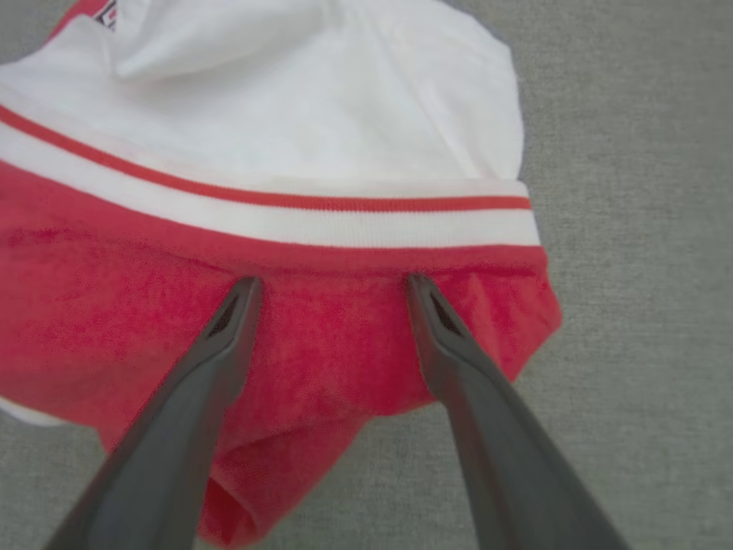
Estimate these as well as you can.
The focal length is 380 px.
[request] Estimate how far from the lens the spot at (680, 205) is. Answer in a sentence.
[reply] The z-distance from the camera to the spot at (680, 205) is 14.2 cm.
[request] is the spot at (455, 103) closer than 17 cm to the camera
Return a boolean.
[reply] true
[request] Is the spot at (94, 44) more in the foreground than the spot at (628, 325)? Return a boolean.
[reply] true
